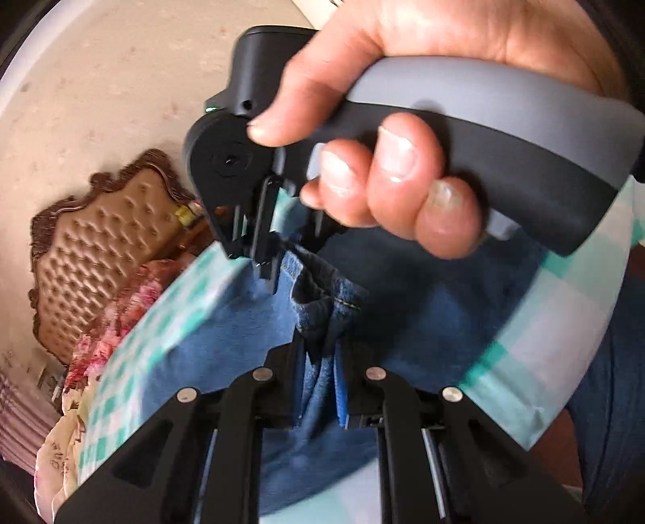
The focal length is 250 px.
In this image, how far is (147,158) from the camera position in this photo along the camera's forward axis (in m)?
1.105

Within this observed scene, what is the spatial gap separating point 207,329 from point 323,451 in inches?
7.50

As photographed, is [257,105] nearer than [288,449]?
Yes

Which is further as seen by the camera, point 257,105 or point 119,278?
point 119,278

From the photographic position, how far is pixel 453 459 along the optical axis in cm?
4.1

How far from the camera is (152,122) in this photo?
3.517 ft

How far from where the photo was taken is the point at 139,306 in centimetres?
84.6

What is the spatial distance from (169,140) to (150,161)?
17.1cm

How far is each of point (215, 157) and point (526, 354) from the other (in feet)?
0.552

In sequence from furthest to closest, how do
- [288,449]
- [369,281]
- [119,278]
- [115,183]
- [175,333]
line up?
[119,278] → [115,183] → [175,333] → [369,281] → [288,449]

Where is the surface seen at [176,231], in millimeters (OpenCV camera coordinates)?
(-890, -214, 1337)

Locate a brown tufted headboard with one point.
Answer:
(101, 242)

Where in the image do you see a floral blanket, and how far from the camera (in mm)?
(121,315), 821 mm

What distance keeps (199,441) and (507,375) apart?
12.9 cm

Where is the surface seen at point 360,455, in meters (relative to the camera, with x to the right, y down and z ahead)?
(0.020, 0.097, 0.099)

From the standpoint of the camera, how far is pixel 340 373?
0.079 meters

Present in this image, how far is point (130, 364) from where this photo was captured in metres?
0.394

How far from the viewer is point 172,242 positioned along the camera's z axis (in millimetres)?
1344

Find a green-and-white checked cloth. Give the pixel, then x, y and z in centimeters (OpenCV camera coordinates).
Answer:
[161, 323], at (-32.2, 11.5, 41.8)

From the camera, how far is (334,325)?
11.1cm
